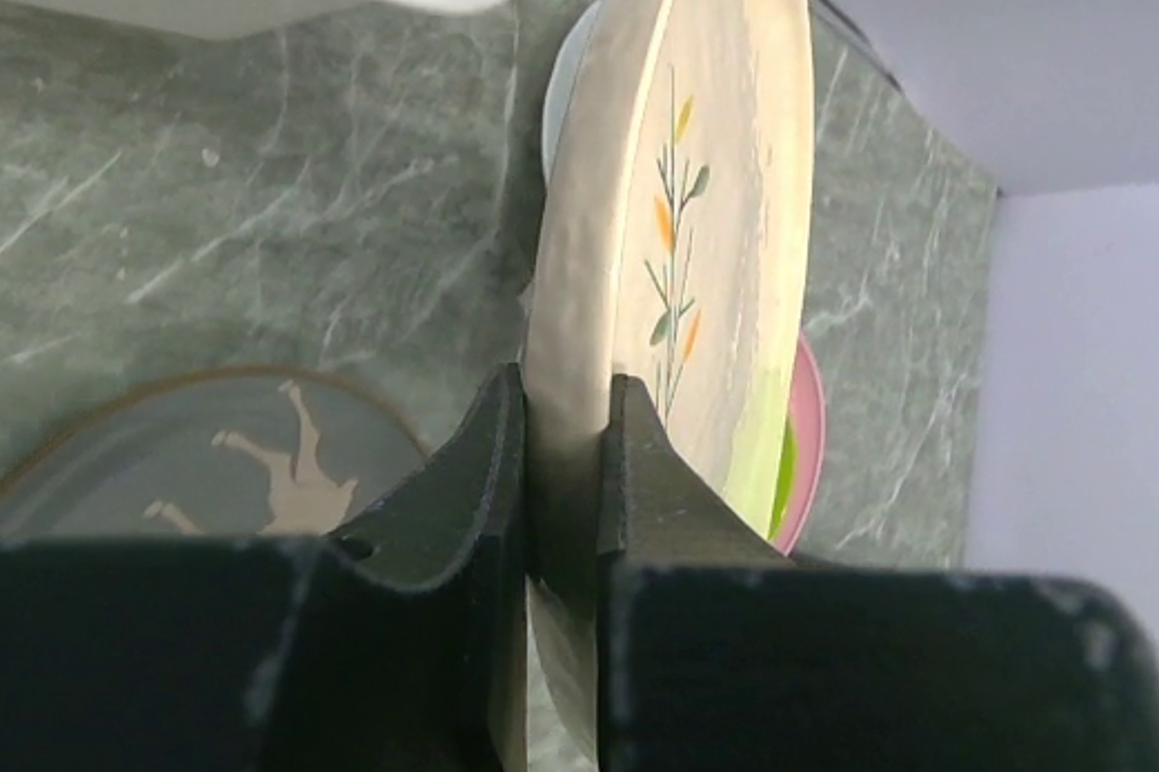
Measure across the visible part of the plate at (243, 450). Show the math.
True size ≈ 15.1 cm
Opposite edges: (33, 455), (422, 449)
Size in the image = √((422 − 33)² + (455 − 449)²) = 389 px
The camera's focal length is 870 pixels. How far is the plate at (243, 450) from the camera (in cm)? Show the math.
Depth = focal length × true size / size in the image = 870 × 15.1 / 389 = 33.8 cm
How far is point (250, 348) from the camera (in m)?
0.369
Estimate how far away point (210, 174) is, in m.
0.358
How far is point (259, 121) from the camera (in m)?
0.373
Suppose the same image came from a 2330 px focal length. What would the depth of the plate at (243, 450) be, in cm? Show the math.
Depth = focal length × true size / size in the image = 2330 × 15.1 / 389 = 90.4 cm
